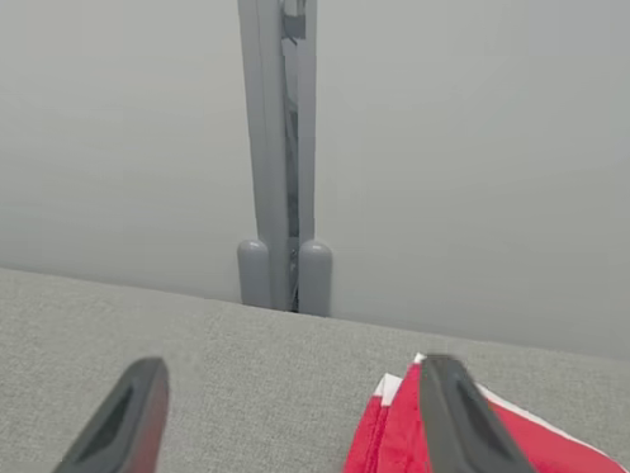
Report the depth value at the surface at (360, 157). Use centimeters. 66.8
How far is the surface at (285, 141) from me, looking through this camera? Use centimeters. 67.8
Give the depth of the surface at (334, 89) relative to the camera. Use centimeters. 62.7
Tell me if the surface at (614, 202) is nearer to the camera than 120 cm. yep
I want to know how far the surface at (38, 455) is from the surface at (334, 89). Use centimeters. 43.0
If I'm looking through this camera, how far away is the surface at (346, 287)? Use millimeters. 780
